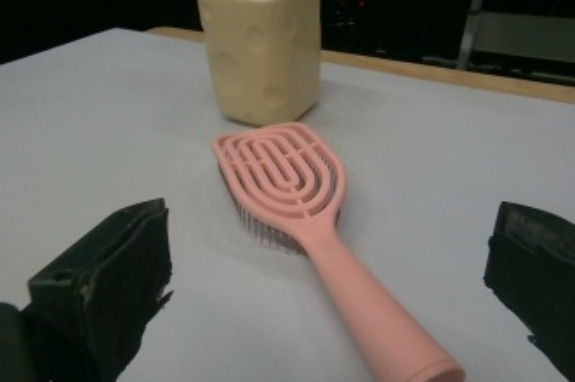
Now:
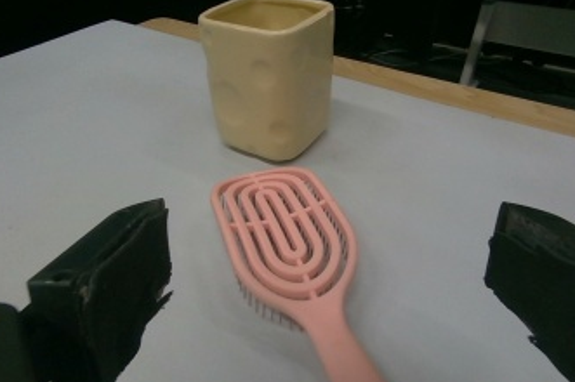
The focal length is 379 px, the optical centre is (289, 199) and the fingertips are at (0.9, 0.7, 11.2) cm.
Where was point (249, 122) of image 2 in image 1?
[245, 89]
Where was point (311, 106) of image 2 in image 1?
[302, 75]
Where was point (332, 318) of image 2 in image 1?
[324, 231]
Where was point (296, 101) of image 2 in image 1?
[287, 66]
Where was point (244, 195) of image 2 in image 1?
[242, 144]
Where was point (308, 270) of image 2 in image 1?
[301, 195]
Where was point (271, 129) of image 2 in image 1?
[266, 94]
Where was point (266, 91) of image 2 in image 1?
[260, 55]
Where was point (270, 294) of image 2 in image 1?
[266, 212]
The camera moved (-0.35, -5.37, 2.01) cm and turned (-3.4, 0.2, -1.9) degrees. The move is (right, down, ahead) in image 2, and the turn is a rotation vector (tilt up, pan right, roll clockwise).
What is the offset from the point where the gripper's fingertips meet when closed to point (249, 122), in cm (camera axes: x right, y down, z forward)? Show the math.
Match in image 1: (245, 89)
Lens distortion: small
Without the rotation = (245, 89) rotated by (3.4, -0.2, 1.9) degrees = (247, 63)
Disparity in y = 63 − 122 = -59 px
Pixels from centre = 63 − 199 = -136 px
Depth = (focal length × move down − pixels from centre × move ahead) / disparity = (379 × (-5.37) − (-136) × 2.01) / (-59) = (-2035.23 − (-273.36)) / (-59) = -1761.87 / (-59) = 29.9 cm
Right of the camera = (x − centre x) × depth / focal length = (249 − 289) × 29.9 / 379 = -3.2 cm
Down from the camera = (y − centre y) × depth / focal length = (122 − 199) × 29.9 / 379 = -6.1 cm
From the fingertips = (right, down, depth) − fingertips = (-3.2, -6.1, 29.9) − (0.9, 0.7, 11.2) = (-4.1, -6.8, 18.7) cm
Between the fingers? no
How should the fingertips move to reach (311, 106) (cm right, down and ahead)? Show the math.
Match in image 1: (302, 75)
Lens distortion: small
Without the rotation = (302, 75) rotated by (3.4, -0.2, 1.9) degrees = (306, 50)
Disparity in y = 50 − 106 = -56 px
Pixels from centre = 50 − 199 = -149 px
Depth = (focal length × move down − pixels from centre × move ahead) / disparity = (379 × (-5.37) − (-149) × 2.01) / (-56) = (-2035.23 − (-299.49)) / (-56) = -1735.74 / (-56) = 31.0 cm
Right of the camera = (x − centre x) × depth / focal length = (311 − 289) × 31.0 / 379 = 1.8 cm
Down from the camera = (y − centre y) × depth / focal length = (106 − 199) × 31.0 / 379 = -7.6 cm
From the fingertips = (right, down, depth) − fingertips = (1.8, -7.6, 31.0) − (0.9, 0.7, 11.2) = (0.9, -8.3, 19.8) cm
Between the fingers? no
